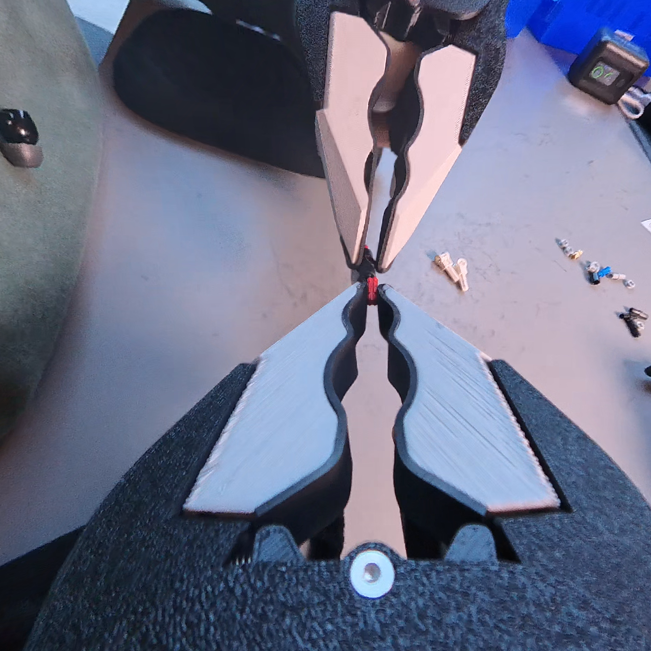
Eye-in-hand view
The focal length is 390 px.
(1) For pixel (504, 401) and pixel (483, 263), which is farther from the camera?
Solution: pixel (483, 263)
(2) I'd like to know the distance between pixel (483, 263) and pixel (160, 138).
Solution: 237 millimetres
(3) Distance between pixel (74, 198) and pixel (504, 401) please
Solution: 220 millimetres
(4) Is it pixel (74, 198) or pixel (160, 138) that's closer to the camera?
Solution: pixel (74, 198)
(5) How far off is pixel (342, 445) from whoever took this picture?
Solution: 75 millimetres
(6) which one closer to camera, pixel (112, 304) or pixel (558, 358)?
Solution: pixel (112, 304)
